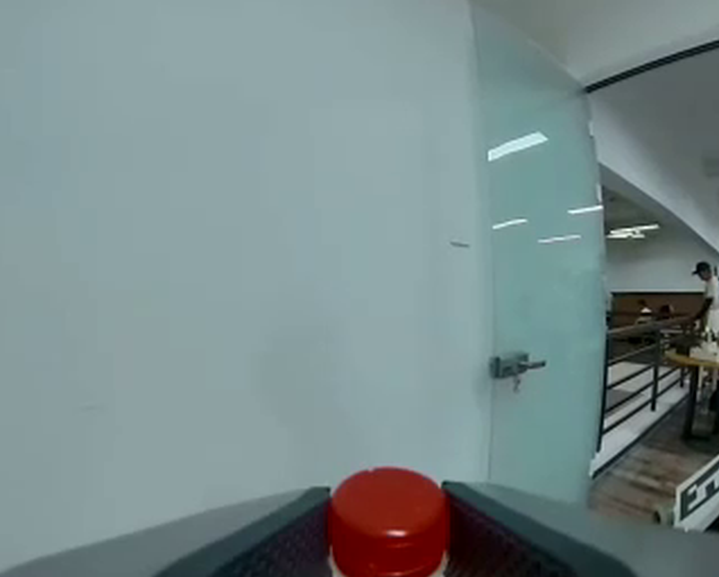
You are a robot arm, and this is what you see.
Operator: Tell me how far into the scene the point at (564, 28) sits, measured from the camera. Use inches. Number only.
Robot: 59.9
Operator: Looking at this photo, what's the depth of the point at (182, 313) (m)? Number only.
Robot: 0.728
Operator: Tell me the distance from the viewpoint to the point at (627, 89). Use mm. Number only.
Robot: 2082
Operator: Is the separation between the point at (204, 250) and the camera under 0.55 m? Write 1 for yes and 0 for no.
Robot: 0
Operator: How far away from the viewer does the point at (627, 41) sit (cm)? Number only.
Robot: 124.0
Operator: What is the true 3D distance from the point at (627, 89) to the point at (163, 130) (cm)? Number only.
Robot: 315.5
